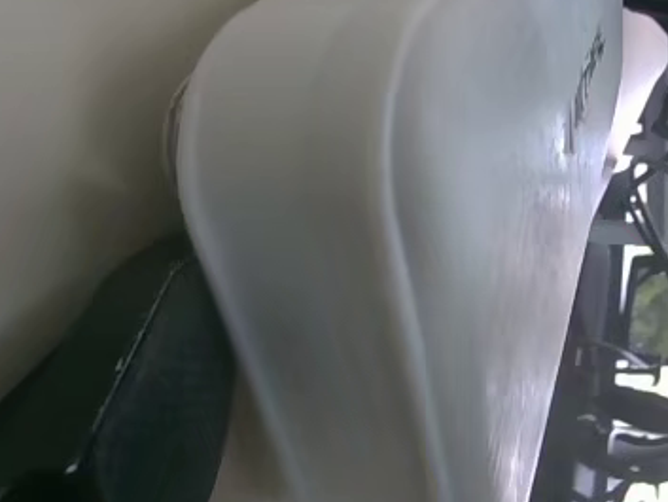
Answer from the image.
Estimate how far from the lens the surface at 281,19 is. Give it in cm.
Answer:
6.9cm.
Is the surface at 398,398 at less than 4cm from the camera?
Answer:
No.
Find the depth of the surface at 413,349. Give it in cm.
Answer:
7.0cm.
What's the straight distance from the surface at 139,305 over to the surface at 398,398? Give it in cm.
Answer:
2.6cm.
